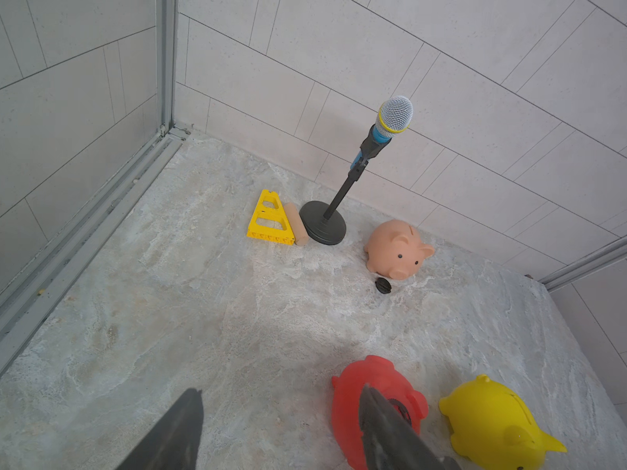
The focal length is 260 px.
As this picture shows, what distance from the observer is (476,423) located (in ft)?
1.272

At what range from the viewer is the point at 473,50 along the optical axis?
1.701ft

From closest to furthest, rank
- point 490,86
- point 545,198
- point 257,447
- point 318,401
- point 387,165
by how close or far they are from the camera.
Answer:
point 257,447
point 318,401
point 490,86
point 387,165
point 545,198

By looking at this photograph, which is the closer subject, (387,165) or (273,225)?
(273,225)

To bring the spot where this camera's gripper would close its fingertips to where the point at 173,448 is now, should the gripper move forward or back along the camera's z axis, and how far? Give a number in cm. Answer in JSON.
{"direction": "back", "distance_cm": 2.9}

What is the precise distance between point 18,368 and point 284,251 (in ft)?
1.231

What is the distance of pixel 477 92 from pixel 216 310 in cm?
61.2

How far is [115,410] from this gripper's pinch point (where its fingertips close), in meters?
0.287

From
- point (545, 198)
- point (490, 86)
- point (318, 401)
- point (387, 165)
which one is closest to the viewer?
point (318, 401)

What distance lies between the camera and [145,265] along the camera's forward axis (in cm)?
35.8

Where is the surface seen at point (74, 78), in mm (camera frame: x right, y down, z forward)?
(-316, -195, 318)

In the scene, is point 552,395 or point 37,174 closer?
point 37,174

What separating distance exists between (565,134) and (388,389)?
0.634 m

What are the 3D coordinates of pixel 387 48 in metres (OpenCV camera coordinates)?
(0.130, -0.316, 0.512)

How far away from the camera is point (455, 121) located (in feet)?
1.962

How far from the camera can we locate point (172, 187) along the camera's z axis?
466 millimetres

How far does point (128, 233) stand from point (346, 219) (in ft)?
1.453

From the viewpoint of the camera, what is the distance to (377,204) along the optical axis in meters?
0.741

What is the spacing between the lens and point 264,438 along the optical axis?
0.993 ft

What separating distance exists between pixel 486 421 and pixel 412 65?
1.834ft

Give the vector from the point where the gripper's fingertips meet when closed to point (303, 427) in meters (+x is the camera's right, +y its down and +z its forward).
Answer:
(-0.003, 0.179, 0.238)

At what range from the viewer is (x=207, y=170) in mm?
531

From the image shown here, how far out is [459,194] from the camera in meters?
0.716

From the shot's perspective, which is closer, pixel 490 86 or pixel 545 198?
pixel 490 86

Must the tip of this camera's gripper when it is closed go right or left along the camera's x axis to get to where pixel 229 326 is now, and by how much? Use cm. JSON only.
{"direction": "left", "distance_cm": 11.1}

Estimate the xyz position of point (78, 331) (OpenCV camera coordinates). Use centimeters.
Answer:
(-28.1, 10.7, 27.6)

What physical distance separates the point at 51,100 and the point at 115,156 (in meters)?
0.153
